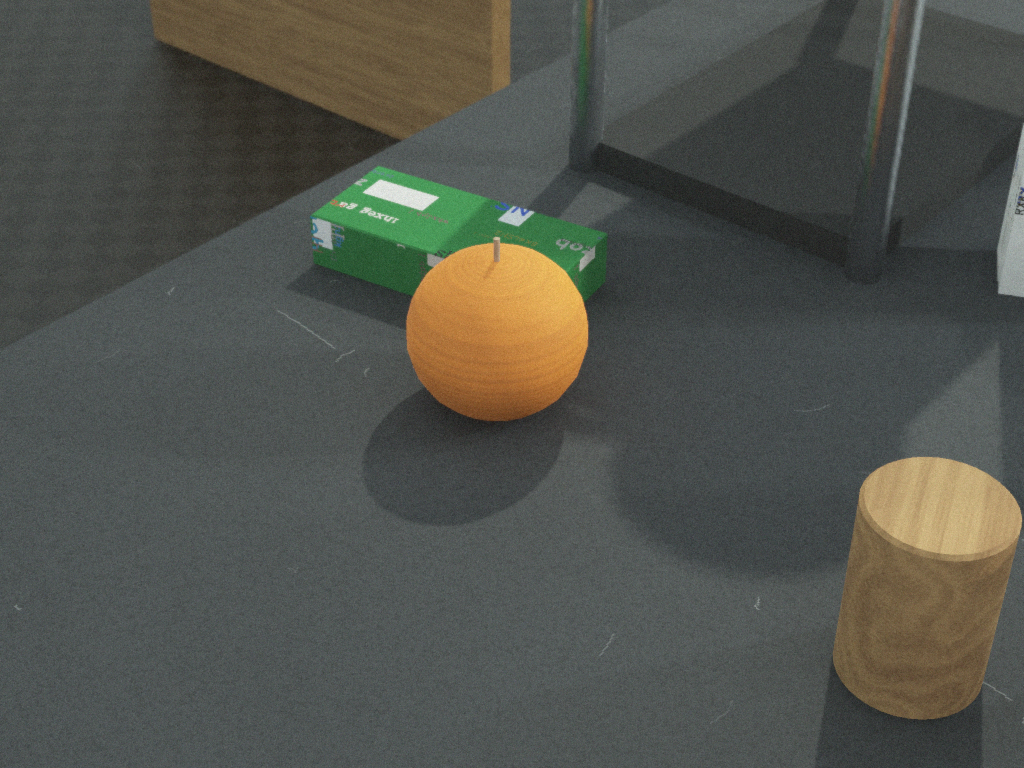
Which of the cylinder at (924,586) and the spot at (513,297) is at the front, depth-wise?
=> cylinder at (924,586)
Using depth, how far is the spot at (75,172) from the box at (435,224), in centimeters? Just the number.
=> 180.8
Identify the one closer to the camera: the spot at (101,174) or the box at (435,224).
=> box at (435,224)
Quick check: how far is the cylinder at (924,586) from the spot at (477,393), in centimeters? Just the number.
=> 20.4
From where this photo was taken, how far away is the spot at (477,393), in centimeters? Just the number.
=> 63.8
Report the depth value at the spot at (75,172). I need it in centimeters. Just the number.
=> 243.0
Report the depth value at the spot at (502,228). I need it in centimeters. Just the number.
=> 74.5
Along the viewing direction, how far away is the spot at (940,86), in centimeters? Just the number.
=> 89.2
